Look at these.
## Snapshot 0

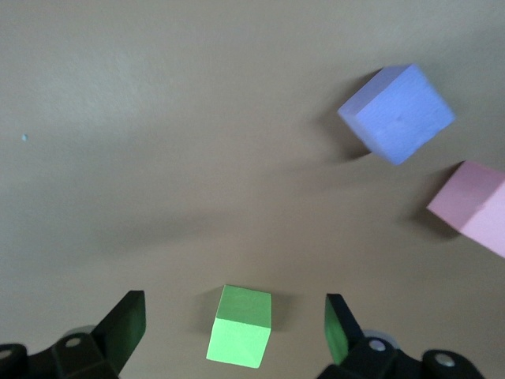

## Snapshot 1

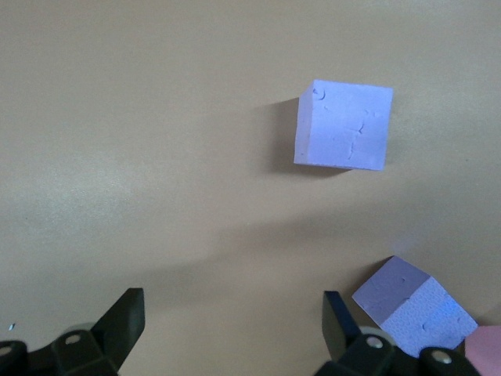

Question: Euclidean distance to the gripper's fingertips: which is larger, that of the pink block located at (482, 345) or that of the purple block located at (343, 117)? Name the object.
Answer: the pink block

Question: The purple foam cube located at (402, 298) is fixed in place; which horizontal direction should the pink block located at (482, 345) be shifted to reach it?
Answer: left

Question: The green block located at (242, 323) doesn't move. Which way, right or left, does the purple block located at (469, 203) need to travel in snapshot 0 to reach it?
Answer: left

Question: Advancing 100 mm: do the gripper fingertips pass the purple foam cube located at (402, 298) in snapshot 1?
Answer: yes

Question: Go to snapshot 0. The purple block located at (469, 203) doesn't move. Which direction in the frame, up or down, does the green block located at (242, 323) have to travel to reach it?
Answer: up

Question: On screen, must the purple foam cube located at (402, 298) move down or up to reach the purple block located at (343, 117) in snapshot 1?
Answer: up

